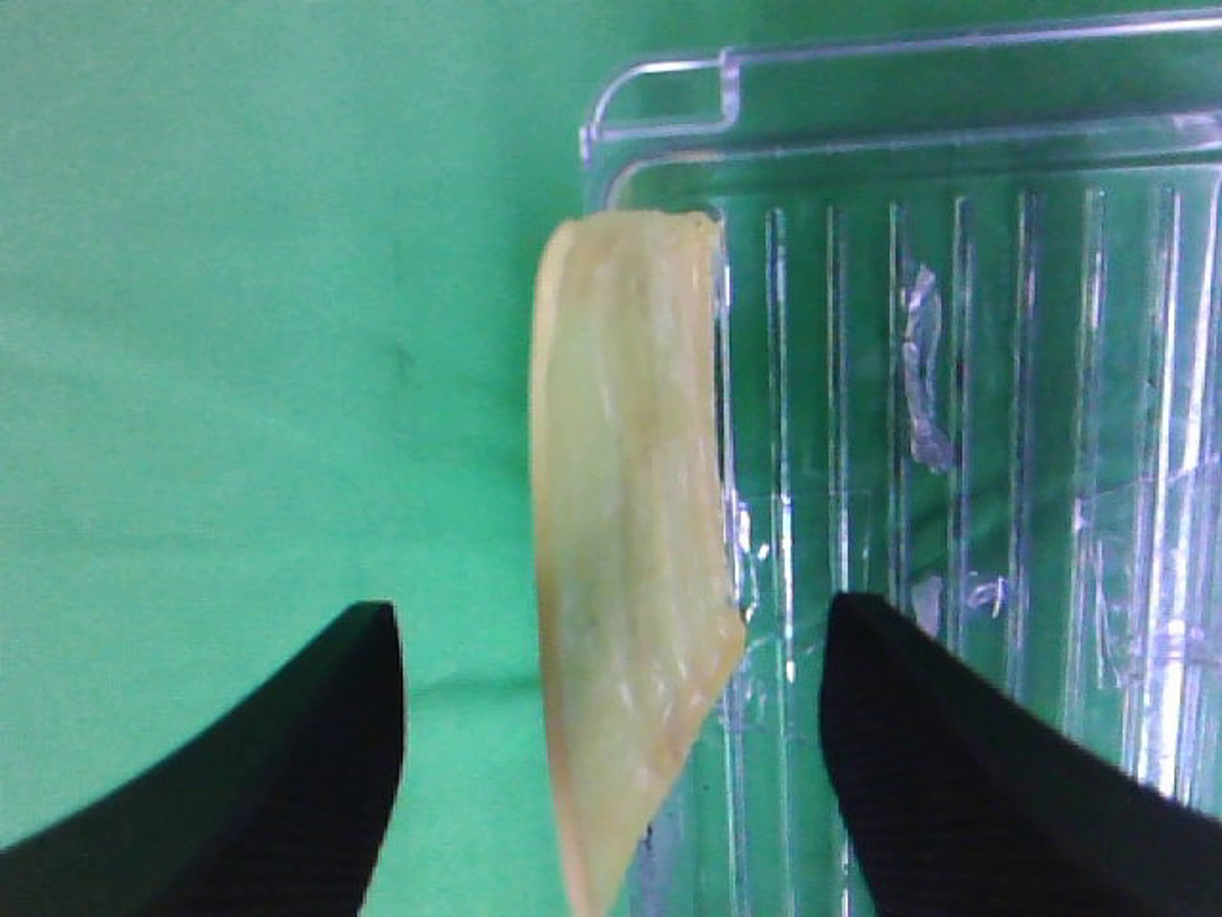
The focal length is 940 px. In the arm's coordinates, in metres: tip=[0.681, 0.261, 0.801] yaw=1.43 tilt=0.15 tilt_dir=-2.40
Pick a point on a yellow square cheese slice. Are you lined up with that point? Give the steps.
Yellow square cheese slice: pixel (631, 480)
Where the gripper would land: (610, 645)
Error right in the image ≈ 0.001 m
Error up in the image ≈ 0.017 m
Image right, in the arm's axes = (cos(yaw), sin(yaw)) = (cos(1.43), sin(1.43)) = (0.140, 0.990)
Image up, in the arm's axes = (-sin(yaw), cos(yaw)) = (-0.990, 0.140)
Move = error right · image right + error up · image up = 0.001 · (0.140, 0.990) + 0.017 · (-0.990, 0.140) = (-0.017, 0.003) m
Target = tip + move = (0.681, 0.261) + (-0.017, 0.003) = (0.664, 0.264) m
Length of the move = √((-0.017)² + 0.003²) = 0.017 m
Lined up (within 0.02 m)? 0.017 < 0.02, so yes
